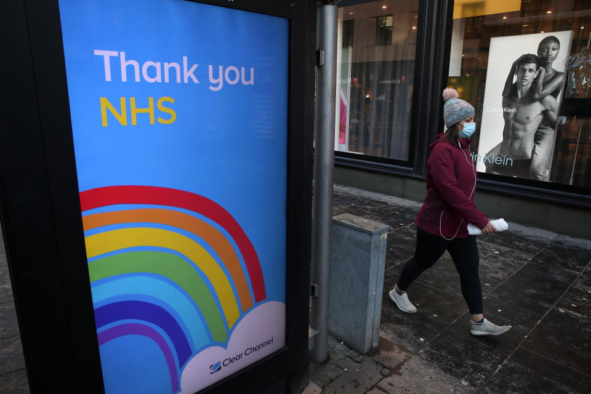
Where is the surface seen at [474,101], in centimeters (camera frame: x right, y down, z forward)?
(309, -165, 741)

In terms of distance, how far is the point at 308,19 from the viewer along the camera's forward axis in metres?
2.38

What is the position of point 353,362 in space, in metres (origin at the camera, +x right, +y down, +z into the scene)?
(0.45, 1.27, 3.29)

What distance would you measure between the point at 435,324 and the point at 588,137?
14.4 ft

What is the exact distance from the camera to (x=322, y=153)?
2881mm

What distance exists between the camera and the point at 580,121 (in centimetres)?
631

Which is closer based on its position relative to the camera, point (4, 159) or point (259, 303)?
point (4, 159)

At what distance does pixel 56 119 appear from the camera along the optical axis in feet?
5.24

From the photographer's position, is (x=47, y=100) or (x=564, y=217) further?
(x=564, y=217)

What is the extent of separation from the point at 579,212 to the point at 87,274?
6.58 m

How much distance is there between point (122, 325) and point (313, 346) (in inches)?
65.9

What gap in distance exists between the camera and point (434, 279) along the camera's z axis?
4766 millimetres

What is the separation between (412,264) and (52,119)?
3.19 meters

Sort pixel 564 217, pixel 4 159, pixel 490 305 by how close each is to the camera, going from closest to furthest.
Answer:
pixel 4 159 < pixel 490 305 < pixel 564 217

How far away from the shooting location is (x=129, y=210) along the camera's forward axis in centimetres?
190

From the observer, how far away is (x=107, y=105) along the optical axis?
176cm

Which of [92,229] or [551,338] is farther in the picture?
[551,338]

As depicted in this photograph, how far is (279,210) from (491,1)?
6.59 meters

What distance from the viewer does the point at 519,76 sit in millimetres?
6809

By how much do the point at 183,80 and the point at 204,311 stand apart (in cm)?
119

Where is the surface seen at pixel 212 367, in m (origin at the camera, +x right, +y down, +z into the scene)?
(-0.46, 0.95, 2.40)

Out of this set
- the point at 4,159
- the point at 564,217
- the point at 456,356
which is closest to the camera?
the point at 4,159

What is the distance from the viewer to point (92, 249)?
1815mm
